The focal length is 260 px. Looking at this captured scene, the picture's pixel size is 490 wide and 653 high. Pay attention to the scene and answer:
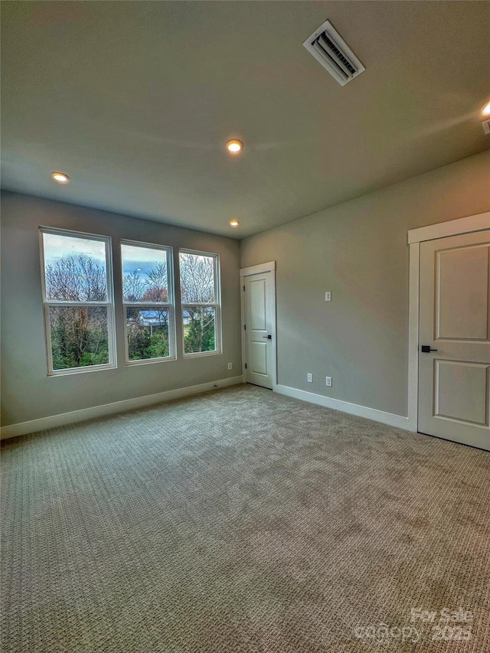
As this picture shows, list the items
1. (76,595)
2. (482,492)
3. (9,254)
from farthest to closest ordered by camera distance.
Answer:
(9,254) > (482,492) > (76,595)

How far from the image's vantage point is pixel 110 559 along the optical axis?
142 cm

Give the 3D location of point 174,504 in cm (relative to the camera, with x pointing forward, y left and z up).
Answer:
(183, 49, -124)

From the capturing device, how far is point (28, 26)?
1274 mm

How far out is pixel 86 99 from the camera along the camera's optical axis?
1690 millimetres

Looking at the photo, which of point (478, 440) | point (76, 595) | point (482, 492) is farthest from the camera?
point (478, 440)

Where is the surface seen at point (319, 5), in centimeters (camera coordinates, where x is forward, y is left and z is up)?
(122, -35, 149)

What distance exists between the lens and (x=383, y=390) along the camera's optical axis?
306cm

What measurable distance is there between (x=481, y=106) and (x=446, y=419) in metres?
2.60

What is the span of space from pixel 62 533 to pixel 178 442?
1.18 metres

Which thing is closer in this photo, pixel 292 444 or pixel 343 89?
pixel 343 89

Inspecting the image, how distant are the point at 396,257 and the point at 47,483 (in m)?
3.89

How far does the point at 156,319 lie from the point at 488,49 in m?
3.97

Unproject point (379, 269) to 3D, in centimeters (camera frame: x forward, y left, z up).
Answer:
(303, -155, 65)

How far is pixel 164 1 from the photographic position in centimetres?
117

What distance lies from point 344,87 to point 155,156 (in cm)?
155

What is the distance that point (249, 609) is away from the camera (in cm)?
116

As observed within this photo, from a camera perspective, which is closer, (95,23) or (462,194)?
(95,23)

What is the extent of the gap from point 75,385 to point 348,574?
3357 millimetres

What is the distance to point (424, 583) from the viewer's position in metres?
1.25

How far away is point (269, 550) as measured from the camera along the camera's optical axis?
1452 millimetres

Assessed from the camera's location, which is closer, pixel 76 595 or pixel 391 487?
pixel 76 595

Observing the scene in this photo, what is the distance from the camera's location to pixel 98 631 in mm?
1090
